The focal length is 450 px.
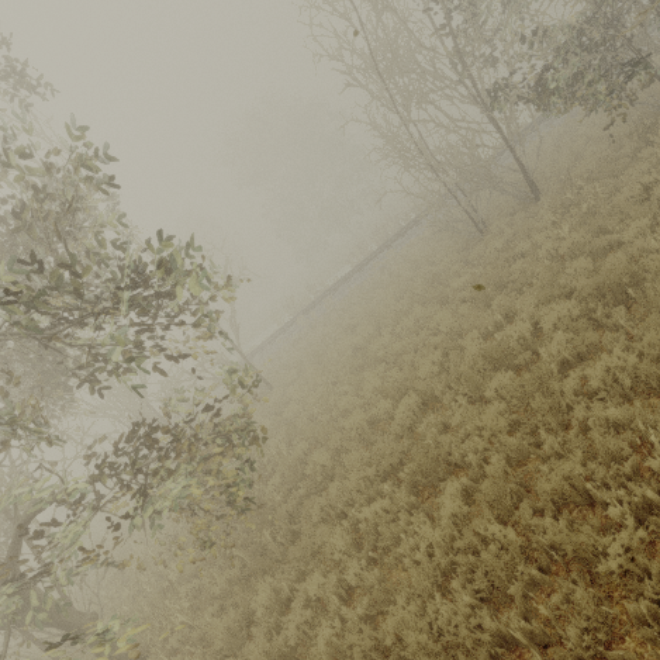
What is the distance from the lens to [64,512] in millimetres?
32548

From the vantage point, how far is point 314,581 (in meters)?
6.45

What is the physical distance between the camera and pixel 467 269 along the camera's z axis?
45.1 ft

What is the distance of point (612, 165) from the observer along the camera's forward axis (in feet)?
39.2

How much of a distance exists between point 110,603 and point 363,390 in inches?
330

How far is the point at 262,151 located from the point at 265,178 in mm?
2549

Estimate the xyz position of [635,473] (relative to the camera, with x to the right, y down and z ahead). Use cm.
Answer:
(327, 155, 496)

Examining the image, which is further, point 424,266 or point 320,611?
point 424,266

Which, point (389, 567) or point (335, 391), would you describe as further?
point (335, 391)

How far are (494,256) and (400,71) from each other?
19.2 ft

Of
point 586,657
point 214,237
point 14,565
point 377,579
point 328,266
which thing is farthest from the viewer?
point 214,237

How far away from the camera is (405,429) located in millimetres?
8729

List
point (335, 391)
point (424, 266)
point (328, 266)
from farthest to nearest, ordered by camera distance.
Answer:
point (328, 266)
point (424, 266)
point (335, 391)

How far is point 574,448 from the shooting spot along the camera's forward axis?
5.54 m

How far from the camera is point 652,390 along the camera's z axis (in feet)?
18.3

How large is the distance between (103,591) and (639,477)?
1370 cm

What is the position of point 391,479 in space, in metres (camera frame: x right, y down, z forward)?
(1.03, 2.53, 7.60)

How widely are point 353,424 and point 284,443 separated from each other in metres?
2.39

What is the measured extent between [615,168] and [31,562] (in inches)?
1335

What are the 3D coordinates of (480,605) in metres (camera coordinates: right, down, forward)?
(1.57, 2.90, 4.74)

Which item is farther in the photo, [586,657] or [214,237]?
[214,237]

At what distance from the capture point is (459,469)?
7125mm
